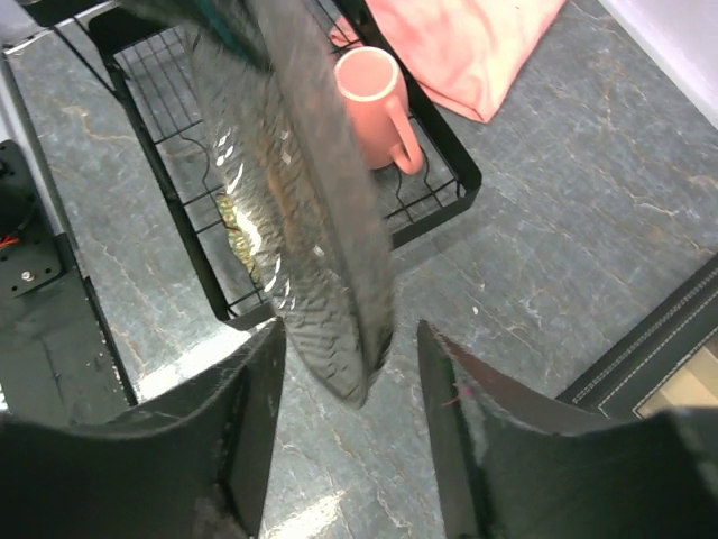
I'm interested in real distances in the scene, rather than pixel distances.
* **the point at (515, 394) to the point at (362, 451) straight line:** 37.4 centimeters
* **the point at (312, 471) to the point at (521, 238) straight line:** 32.1 centimeters
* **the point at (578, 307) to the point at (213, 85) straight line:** 41.8 centimeters
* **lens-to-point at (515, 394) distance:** 8.5 centimeters
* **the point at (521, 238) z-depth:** 47.2 centimeters
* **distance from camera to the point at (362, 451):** 42.5 centimeters
